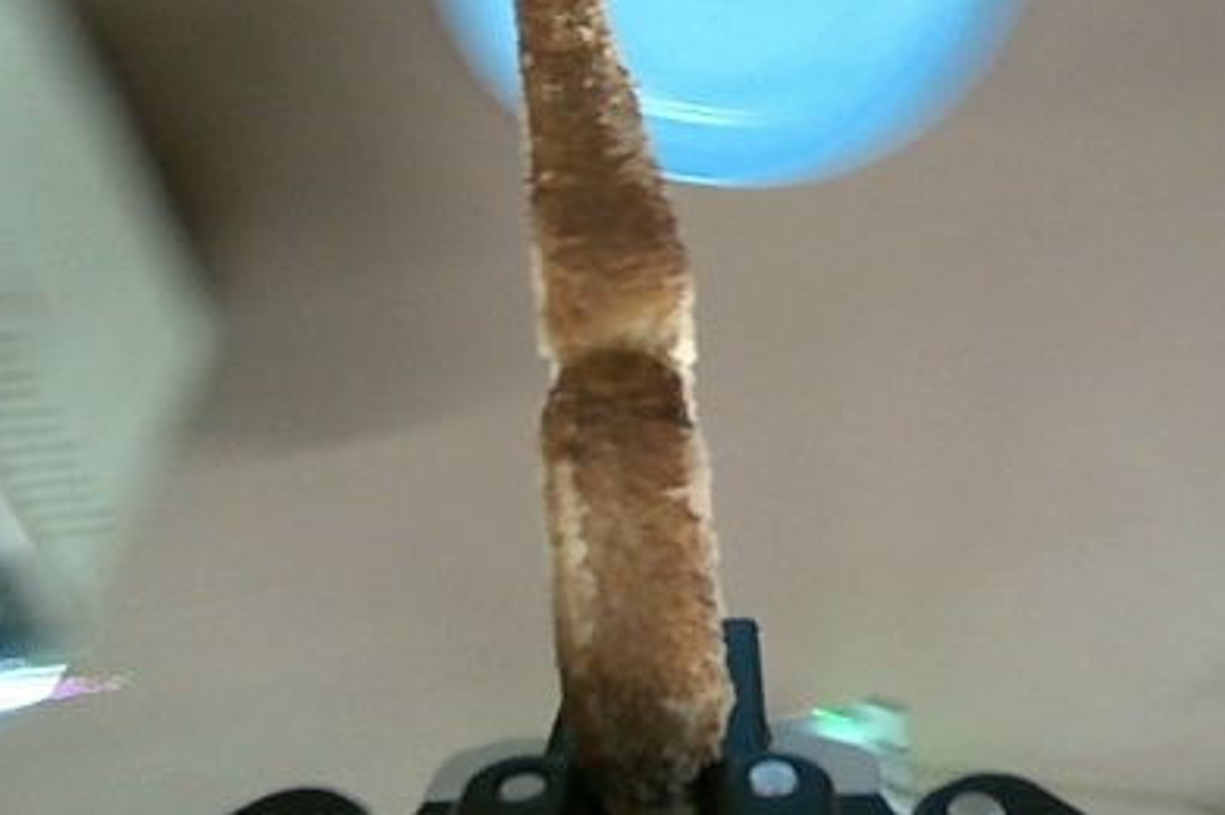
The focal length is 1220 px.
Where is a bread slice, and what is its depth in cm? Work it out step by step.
Position in the image: (650, 700)
Endpoints: (548, 470), (704, 454)
Apparent size = sqrt((704 - 548)**2 + (470 - 454)**2) = 157 px
Actual size ~ 1.6 cm
Depth = focal length * actual size / apparent size = 1220 * 1.6 / 157 = 12.4 cm
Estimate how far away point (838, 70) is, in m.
0.473
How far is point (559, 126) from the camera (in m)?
0.145
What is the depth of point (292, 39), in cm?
44.8
